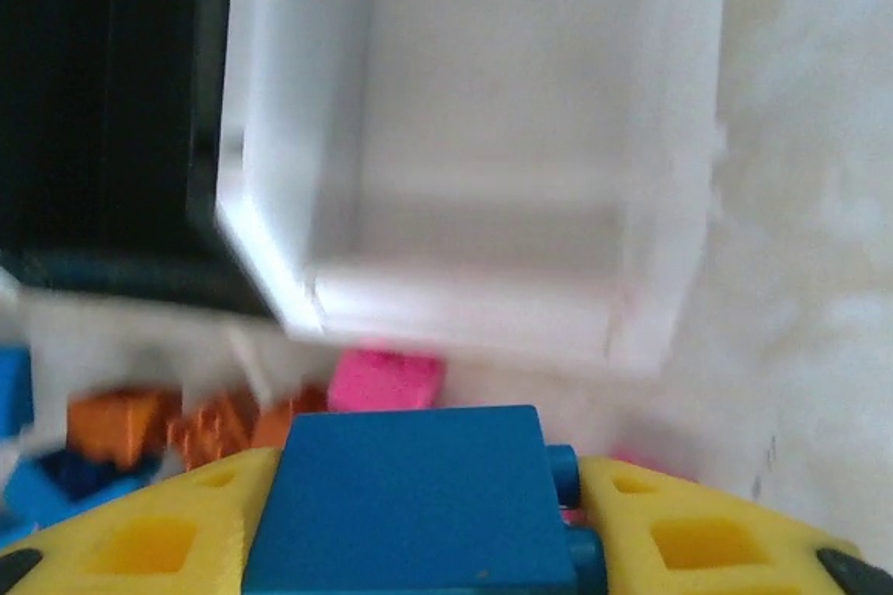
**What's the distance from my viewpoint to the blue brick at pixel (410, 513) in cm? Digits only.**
8

